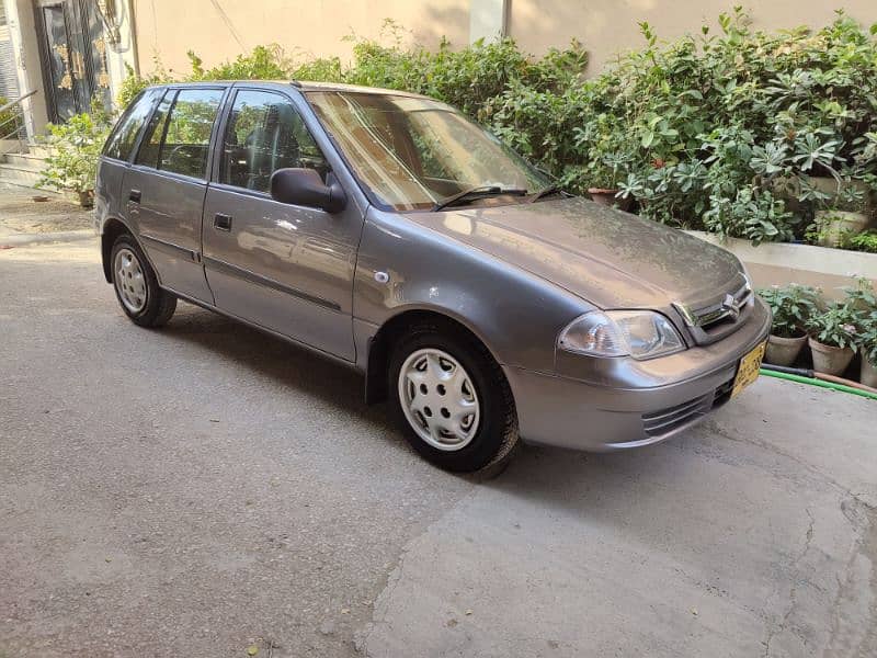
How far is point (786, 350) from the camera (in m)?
4.395
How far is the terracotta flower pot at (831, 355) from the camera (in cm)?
423.0
